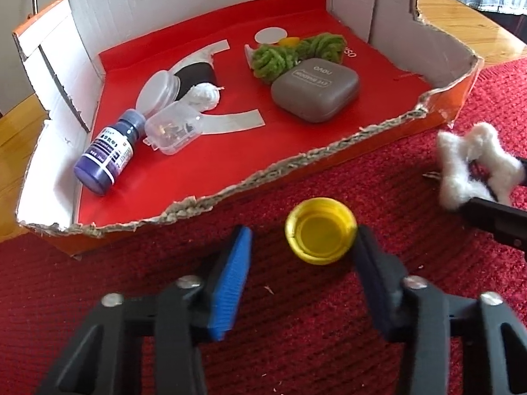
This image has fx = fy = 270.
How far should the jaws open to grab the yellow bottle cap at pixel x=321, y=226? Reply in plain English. 0.030 metres or so.
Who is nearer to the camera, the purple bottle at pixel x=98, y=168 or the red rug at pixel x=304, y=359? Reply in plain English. The red rug.
